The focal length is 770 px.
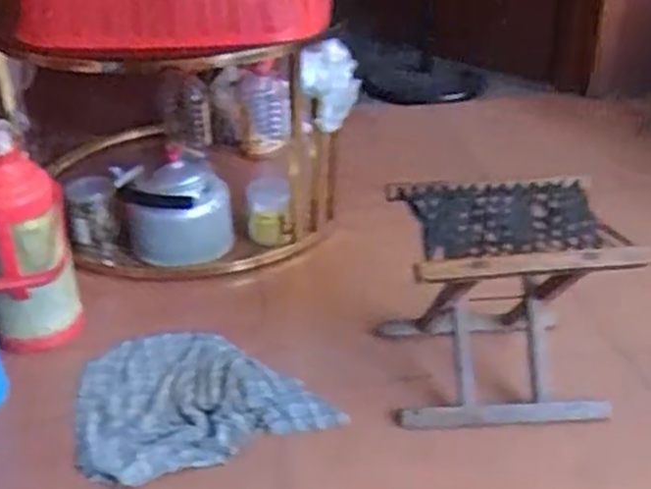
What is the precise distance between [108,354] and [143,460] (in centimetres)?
23.6

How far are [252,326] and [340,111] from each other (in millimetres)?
425

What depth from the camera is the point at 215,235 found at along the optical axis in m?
1.585

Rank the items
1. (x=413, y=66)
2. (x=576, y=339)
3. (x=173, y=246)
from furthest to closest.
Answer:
(x=413, y=66)
(x=173, y=246)
(x=576, y=339)

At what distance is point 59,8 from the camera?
128.6 cm

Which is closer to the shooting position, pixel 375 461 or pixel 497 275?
pixel 497 275

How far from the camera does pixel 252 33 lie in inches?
47.13

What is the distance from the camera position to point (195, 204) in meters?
1.435

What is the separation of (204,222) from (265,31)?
50.9cm

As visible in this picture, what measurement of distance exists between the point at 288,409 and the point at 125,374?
0.277 meters

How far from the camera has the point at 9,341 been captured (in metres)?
1.267

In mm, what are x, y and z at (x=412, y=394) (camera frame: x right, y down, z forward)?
(141, 244, 1257)

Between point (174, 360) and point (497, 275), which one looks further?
point (174, 360)

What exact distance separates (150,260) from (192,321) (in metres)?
0.162

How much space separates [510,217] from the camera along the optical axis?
113.3cm

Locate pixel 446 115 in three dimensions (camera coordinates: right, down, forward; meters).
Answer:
(0.333, -0.356, 2.133)

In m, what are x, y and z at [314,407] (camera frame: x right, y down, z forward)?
(-0.017, 0.250, 1.173)

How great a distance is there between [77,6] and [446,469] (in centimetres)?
95.9

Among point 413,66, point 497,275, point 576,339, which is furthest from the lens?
point 413,66

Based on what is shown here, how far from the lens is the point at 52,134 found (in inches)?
78.13

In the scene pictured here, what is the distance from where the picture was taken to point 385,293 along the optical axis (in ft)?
4.433

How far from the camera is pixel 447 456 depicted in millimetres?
1134
